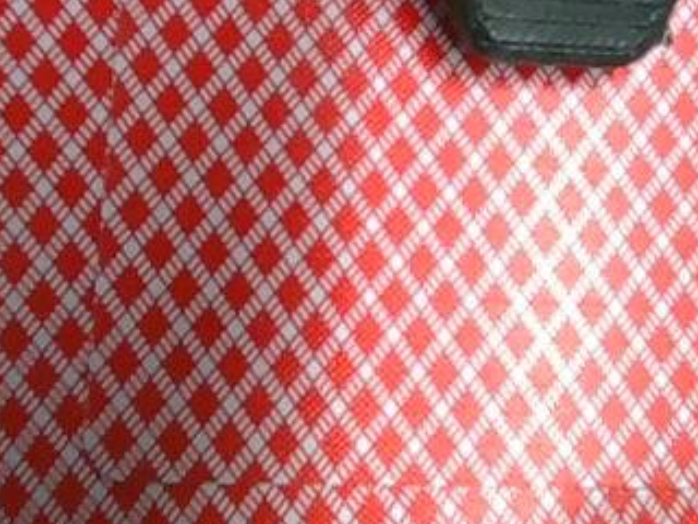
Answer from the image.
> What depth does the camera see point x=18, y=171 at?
2.5 inches
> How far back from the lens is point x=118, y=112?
2.5 inches
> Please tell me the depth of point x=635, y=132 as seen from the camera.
2.6 inches
